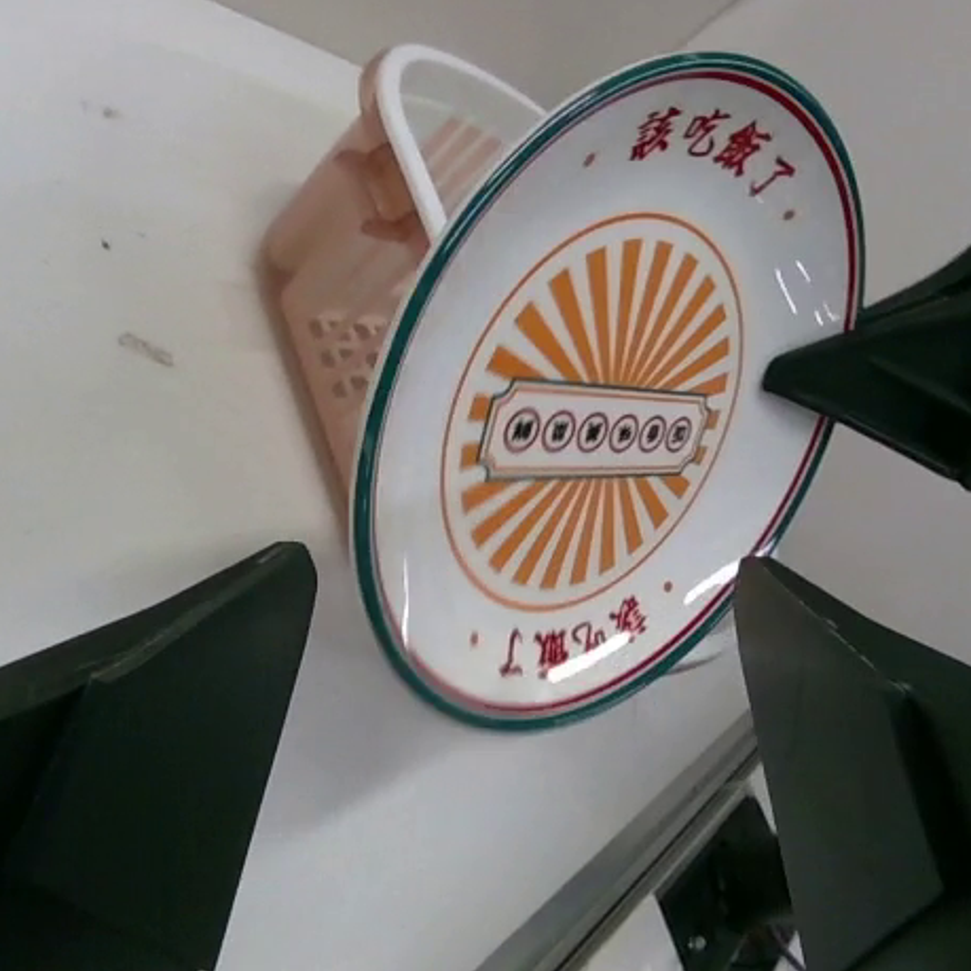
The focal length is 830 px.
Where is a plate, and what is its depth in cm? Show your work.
Pixel: (578, 455)
Endpoints: (446, 712), (769, 67)
Span in the image = sqrt((769 - 446)**2 + (712 - 67)**2) = 721 px
Physical span ~ 18.3 cm
Depth = focal length * physical span / span in the image = 830 * 18.3 / 721 = 21.1 cm
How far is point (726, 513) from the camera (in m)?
0.29
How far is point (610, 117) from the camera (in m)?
0.18
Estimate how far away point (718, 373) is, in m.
0.27
